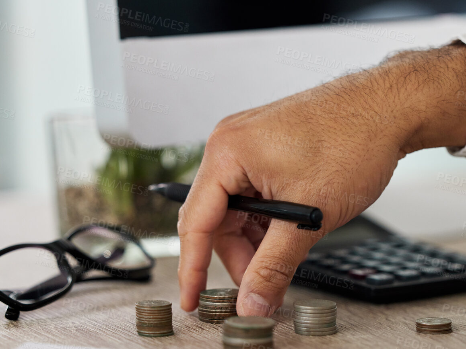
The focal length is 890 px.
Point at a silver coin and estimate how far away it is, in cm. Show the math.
Pixel: (250, 321)
Edges: (225, 321), (276, 323)
Apparent size = √((276 - 225)² + (323 - 321)²) = 51 px
True size ≈ 2.3 cm
Distance from the camera = focal length · true size / apparent size = 890 · 2.3 / 51 = 40.1 cm
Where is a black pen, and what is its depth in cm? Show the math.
Pixel: (251, 206)
Edges: (148, 186), (321, 218)
Apparent size = √((321 - 148)² + (218 - 186)²) = 176 px
True size ≈ 8.9 cm
Distance from the camera = focal length · true size / apparent size = 890 · 8.9 / 176 = 45.0 cm
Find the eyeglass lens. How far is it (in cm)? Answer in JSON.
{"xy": [28, 274], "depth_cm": 59.8}
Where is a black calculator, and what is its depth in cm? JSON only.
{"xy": [390, 265], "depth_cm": 53.2}
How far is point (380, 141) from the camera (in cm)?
47.0
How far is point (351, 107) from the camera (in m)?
0.471
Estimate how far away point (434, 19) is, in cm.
63.1
